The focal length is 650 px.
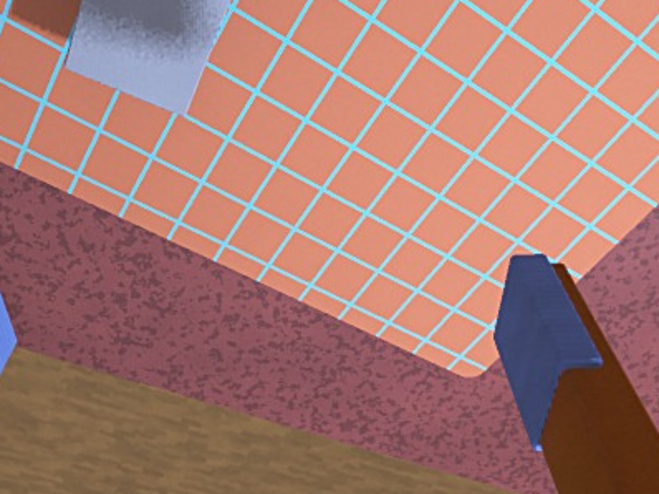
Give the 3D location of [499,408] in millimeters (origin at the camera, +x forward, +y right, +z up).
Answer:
(377, 97, -92)

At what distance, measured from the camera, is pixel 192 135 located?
268 millimetres

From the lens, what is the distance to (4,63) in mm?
246

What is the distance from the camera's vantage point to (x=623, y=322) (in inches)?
13.67

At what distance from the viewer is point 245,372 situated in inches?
13.66

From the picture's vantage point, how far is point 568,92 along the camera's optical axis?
0.892 feet

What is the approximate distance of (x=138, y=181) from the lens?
278mm

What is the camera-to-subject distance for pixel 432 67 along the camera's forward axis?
261mm

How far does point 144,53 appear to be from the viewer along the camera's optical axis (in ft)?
0.693

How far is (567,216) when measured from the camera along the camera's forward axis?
30.5 centimetres
